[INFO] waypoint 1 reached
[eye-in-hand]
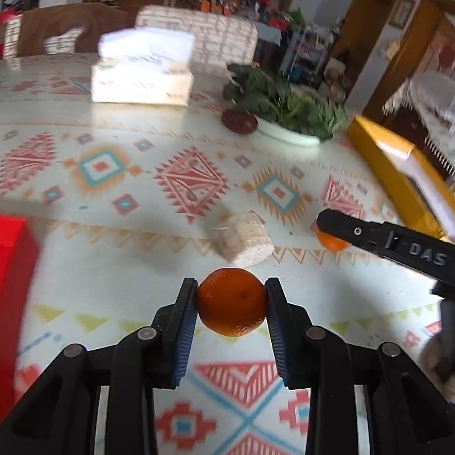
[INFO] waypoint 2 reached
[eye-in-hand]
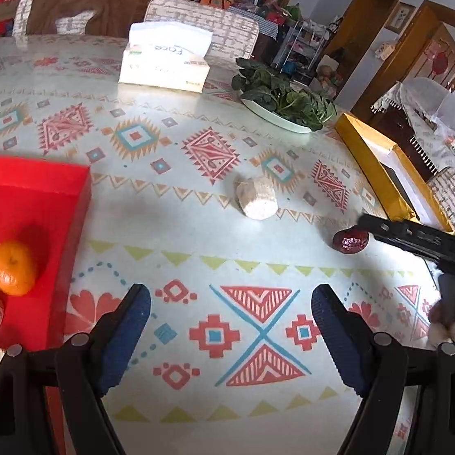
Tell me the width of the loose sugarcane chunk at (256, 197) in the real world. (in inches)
1.4 inches or so.

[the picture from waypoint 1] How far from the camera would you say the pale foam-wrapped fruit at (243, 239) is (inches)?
The pale foam-wrapped fruit at (243, 239) sits about 6.8 inches away.

